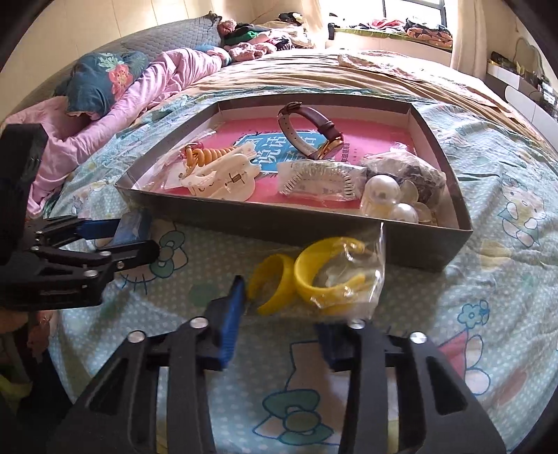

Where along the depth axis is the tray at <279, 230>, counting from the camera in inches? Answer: 5.2in
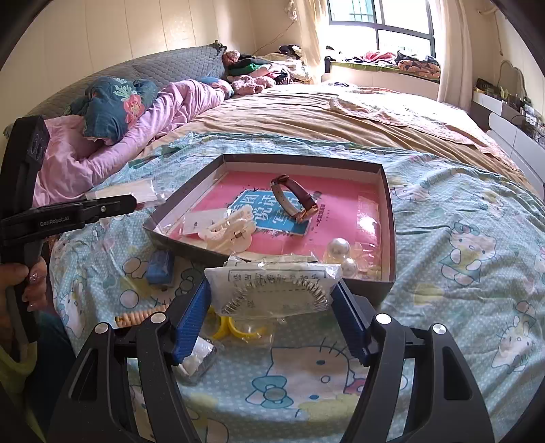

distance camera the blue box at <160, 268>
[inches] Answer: 8.3in
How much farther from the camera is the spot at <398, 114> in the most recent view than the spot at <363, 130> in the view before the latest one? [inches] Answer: 15.9in
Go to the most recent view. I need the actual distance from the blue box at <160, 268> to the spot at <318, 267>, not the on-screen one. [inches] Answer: 7.4in
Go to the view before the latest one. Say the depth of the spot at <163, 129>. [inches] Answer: 15.5in
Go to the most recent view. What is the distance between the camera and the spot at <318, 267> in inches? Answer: 3.9in
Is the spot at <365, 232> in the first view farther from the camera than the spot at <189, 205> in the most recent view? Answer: no
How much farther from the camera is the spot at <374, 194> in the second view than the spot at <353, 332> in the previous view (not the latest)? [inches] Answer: 8.9in
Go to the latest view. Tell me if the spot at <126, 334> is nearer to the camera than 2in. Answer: no
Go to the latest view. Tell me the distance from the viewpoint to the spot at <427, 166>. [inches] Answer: 13.3in
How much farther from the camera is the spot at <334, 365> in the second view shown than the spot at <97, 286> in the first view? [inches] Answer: 2.0in
